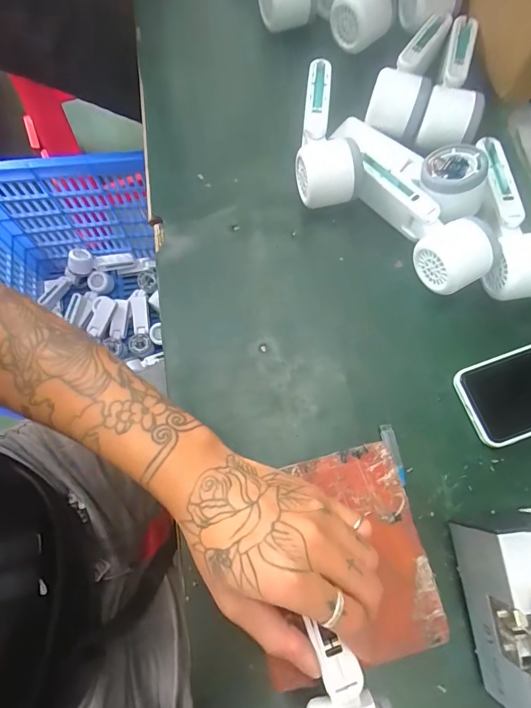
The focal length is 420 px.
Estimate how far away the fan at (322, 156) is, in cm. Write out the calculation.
Endpoints: (323, 58), (322, 208)
Actual span ~ 15.5 cm
Span in the image = sqrt((323 - 322)**2 + (208 - 58)**2) = 150 px
Depth = focal length * actual span / span in the image = 420 * 15.5 / 150 = 43.4 cm
